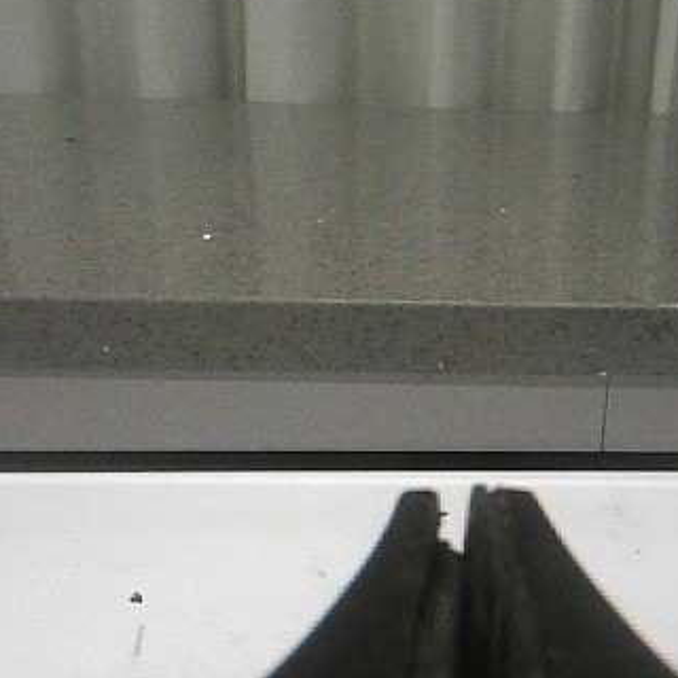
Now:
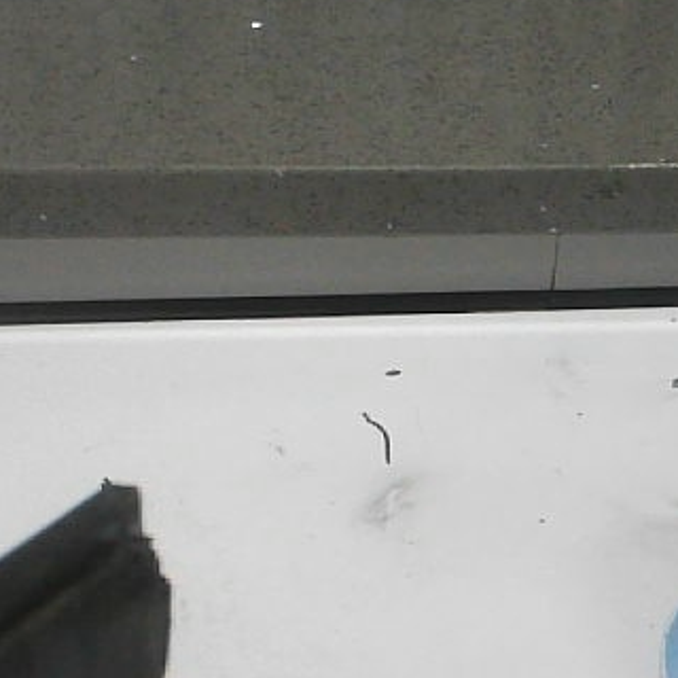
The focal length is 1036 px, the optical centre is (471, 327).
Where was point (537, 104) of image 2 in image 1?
[583, 268]
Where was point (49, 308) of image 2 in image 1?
[95, 457]
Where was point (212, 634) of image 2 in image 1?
out of view
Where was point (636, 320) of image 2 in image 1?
out of view
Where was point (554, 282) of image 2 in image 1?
[603, 443]
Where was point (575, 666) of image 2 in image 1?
out of view
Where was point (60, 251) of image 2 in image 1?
[116, 389]
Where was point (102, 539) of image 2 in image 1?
on the gripper
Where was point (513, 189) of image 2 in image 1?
[564, 328]
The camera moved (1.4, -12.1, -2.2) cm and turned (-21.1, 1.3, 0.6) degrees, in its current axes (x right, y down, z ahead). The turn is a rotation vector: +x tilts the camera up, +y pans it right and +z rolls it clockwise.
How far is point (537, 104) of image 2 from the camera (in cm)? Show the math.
In image 1: (583, 268)
Lens distortion: small
Corrected for the turn = (583, 268) rotated by (21.1, -1.3, -0.6) degrees = (566, -143)
Shift in y = -143 − 104 = -247 px
Pixels from centre = -143 − 327 = -470 px
Depth = (focal length × move down − pixels from centre × move ahead) ÷ shift = (1036 × (-12.1) − (-470) × (-2.2)) ÷ (-247) = (-12535.6 − 1034) ÷ (-247) = -13569.6 ÷ (-247) = 54.9 cm
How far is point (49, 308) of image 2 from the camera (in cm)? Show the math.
In image 1: (95, 457)
Lens distortion: small
Corrected for the turn = (95, 457) rotated by (21.1, -1.3, -0.6) degrees = (59, 73)
Shift in y = 73 − 308 = -235 px
Pixels from centre = 73 − 327 = -254 px
Depth = (focal length × move down − pixels from centre × move ahead) ÷ shift = (1036 × (-12.1) − (-254) × (-2.2)) ÷ (-235) = (-12535.6 − 558.8) ÷ (-235) = -13094.4 ÷ (-235) = 55.7 cm
